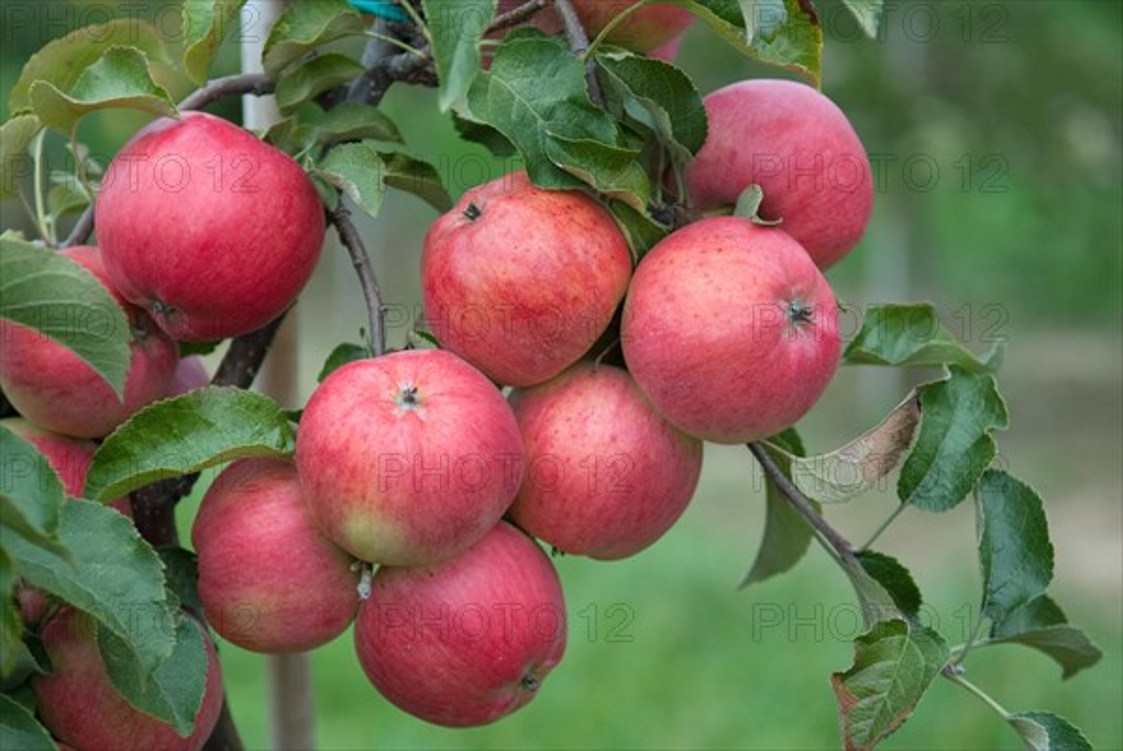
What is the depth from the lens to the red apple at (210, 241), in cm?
150.0
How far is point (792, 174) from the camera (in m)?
1.527
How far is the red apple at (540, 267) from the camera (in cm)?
149.3
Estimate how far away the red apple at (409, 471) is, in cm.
146.4
